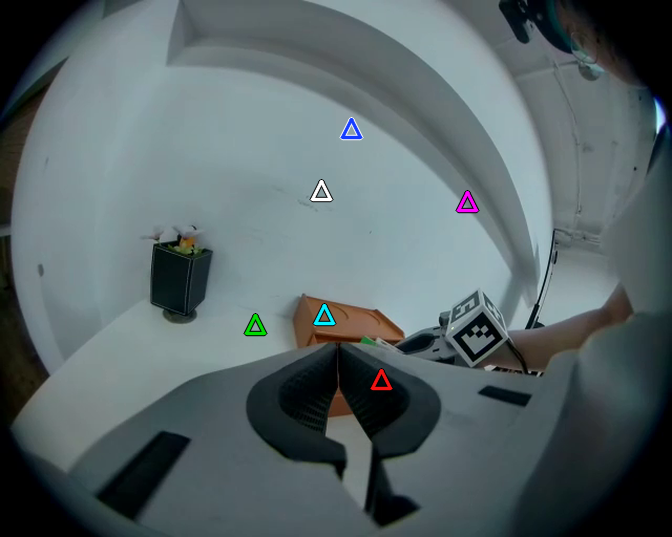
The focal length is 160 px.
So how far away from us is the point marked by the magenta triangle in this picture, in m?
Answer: 0.538m
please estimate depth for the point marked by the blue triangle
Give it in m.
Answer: 0.333m
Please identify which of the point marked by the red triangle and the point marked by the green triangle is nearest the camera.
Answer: The point marked by the red triangle
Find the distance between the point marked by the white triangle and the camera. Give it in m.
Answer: 0.354m
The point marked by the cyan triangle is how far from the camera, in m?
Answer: 0.354m
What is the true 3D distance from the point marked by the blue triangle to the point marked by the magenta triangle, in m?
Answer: 0.570m
